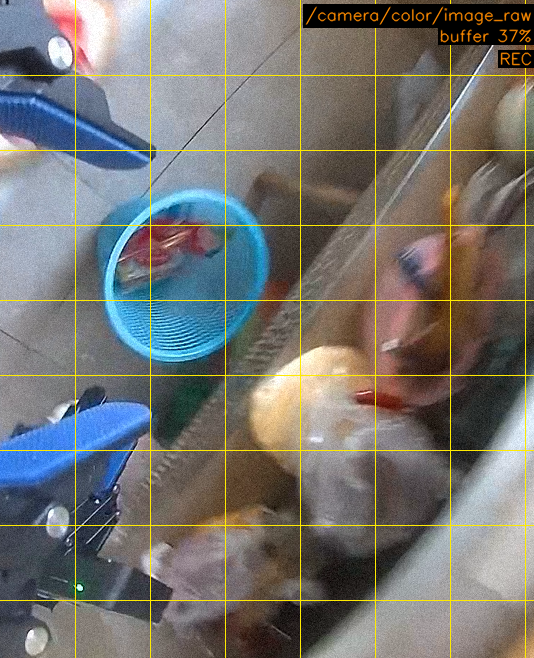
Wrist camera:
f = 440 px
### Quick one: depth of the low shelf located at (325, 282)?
56.7 cm

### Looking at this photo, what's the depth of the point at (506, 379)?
65.3 cm

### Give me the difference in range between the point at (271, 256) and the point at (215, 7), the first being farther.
30.8 cm

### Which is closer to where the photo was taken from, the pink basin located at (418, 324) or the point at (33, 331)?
The pink basin located at (418, 324)

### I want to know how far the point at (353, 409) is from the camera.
50.7 cm

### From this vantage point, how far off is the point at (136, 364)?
86.8 cm

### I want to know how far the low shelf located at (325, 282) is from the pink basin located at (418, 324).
13.4 cm

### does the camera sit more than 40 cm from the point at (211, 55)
Yes

